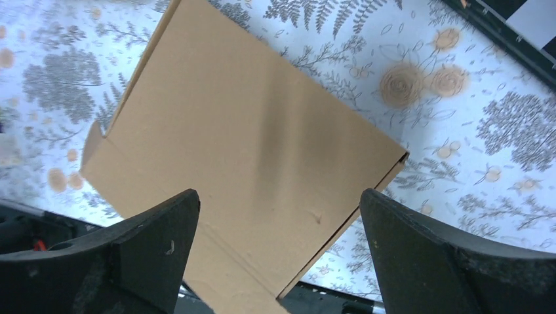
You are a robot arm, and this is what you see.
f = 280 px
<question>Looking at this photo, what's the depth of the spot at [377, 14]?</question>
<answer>I'd estimate 276 mm.</answer>
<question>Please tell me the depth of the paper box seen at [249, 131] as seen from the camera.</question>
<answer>That's 263 mm.</answer>
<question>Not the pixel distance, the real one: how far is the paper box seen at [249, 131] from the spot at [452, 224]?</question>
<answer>Approximately 222 mm.</answer>
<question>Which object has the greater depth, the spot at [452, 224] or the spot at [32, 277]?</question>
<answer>I'd go with the spot at [452, 224].</answer>
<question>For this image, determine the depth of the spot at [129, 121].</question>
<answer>It's 300 mm away.</answer>
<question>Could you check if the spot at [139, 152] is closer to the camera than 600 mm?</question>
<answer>yes</answer>
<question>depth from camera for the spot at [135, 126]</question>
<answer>Roughly 299 mm from the viewpoint.</answer>
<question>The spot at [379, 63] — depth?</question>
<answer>I'd say 282 mm.</answer>
